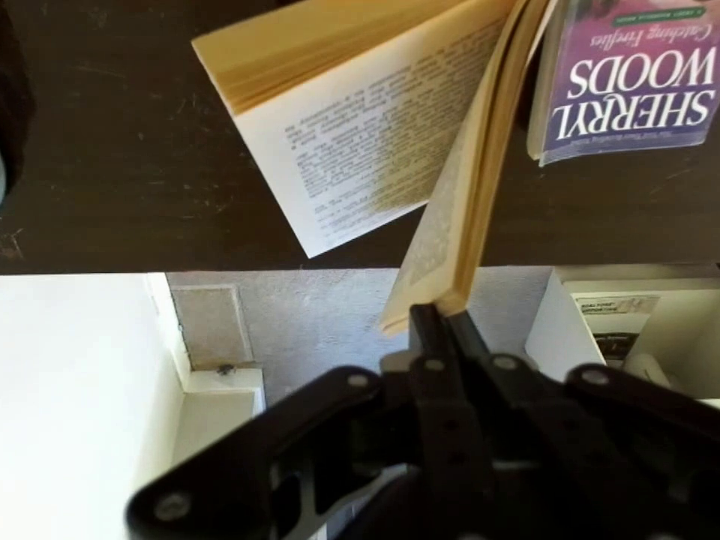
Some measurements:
how far away is the spot at pixel (553,52) from the spot at pixel (649,359)
In m, please. Reply in plain English. Answer: The distance of the spot at pixel (649,359) from the spot at pixel (553,52) is about 1.269 meters.
Need the closer of the spot at pixel (100,473) and the spot at pixel (553,52) to the camera. Reply in plain English. Answer: Comparing the spot at pixel (100,473) and the spot at pixel (553,52), the smaller distance from the camera belongs to the spot at pixel (553,52).
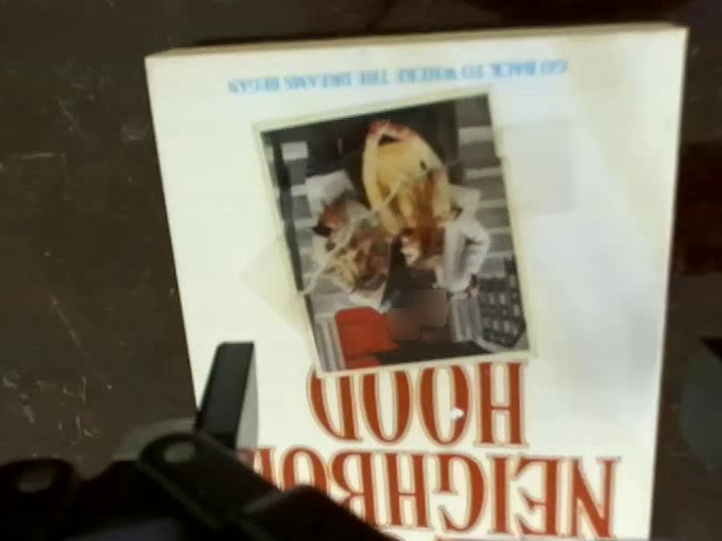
how far away is the cream book near (419,295) from the spot at pixel (499,22)
In m, please. Reply in plain English. Answer: The distance of the spot at pixel (499,22) from the cream book near (419,295) is about 0.060 meters.
Need the closer of the spot at pixel (359,536) and the spot at pixel (365,179) to the camera. Reply in plain English. Answer: Comparing the spot at pixel (359,536) and the spot at pixel (365,179), the smaller distance from the camera belongs to the spot at pixel (359,536).
